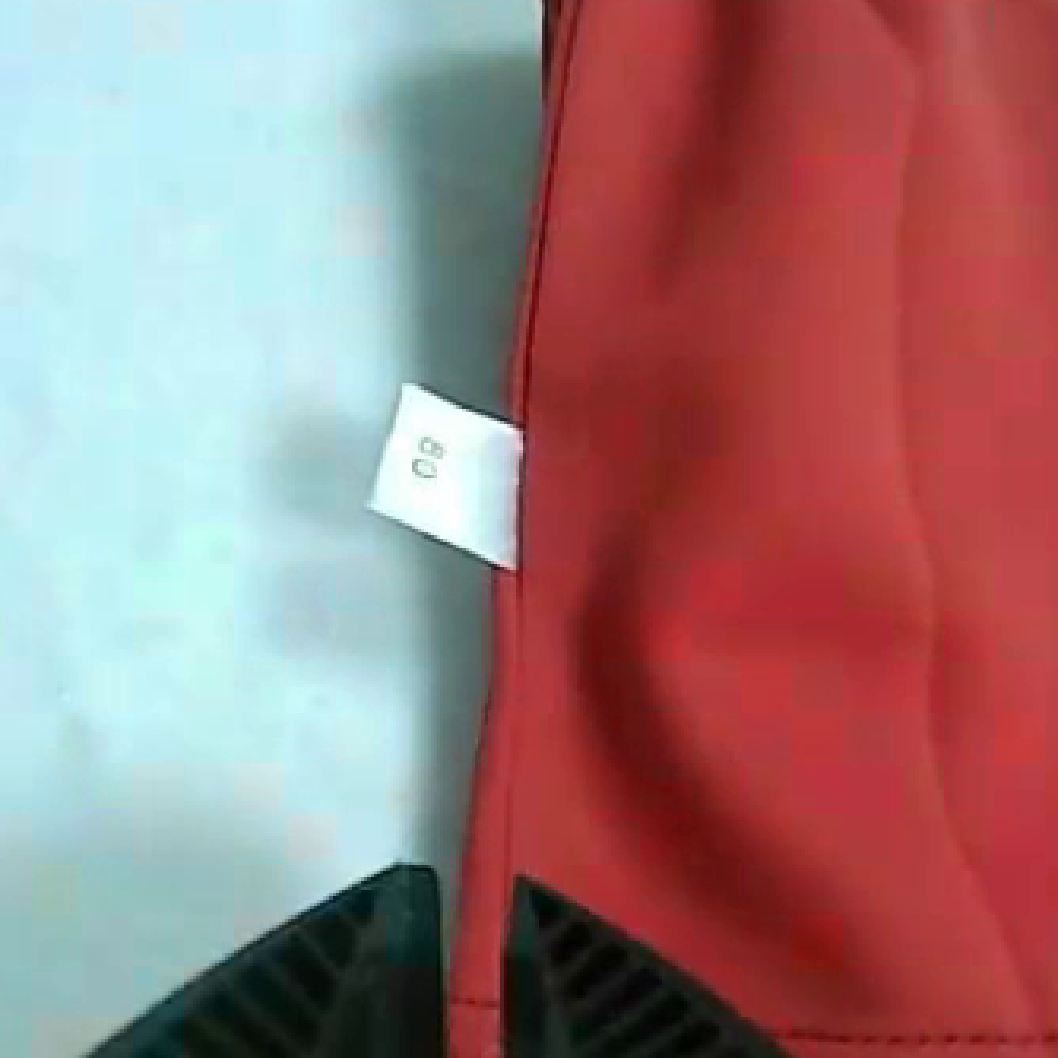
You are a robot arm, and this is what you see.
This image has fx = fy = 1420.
[request] Find the true width of the small white label. Give it in cm. Digits only.
[reply] 1.5
[request] How much distance separates the camera from the small white label, in cm? Digits only.
[reply] 14.9
[request] What distance is there between the small white label at (x=445, y=476) and the red shirt at (x=999, y=584), in cm? Digits only.
[reply] 6.4
